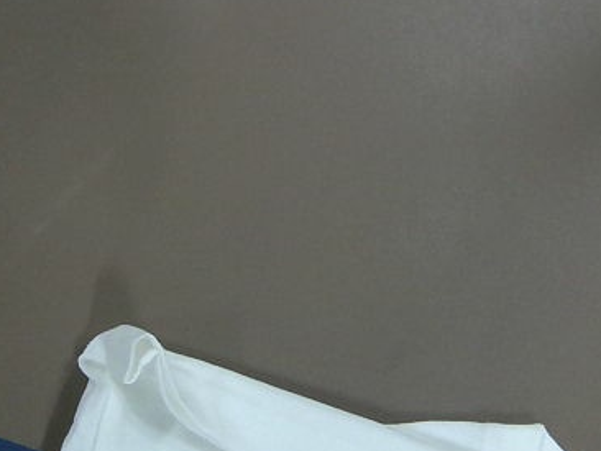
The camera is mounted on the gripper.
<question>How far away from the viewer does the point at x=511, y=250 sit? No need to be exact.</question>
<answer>Roughly 35 centimetres from the viewpoint.</answer>
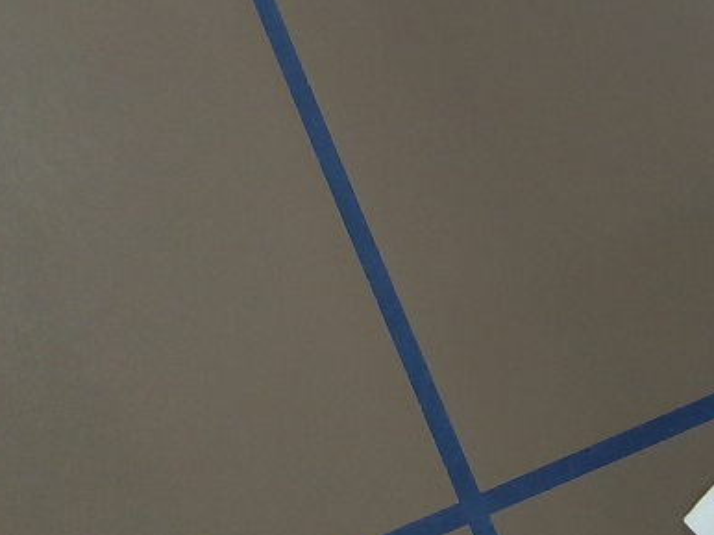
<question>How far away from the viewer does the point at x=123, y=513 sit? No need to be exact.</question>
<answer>Roughly 41 centimetres from the viewpoint.</answer>
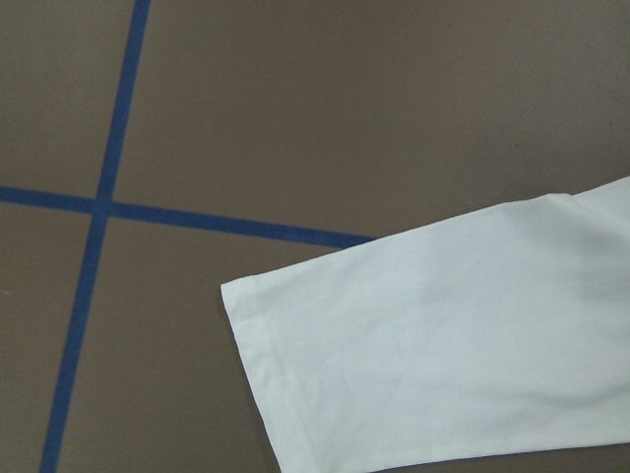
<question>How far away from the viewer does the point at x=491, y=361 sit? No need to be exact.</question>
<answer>Roughly 28 centimetres from the viewpoint.</answer>
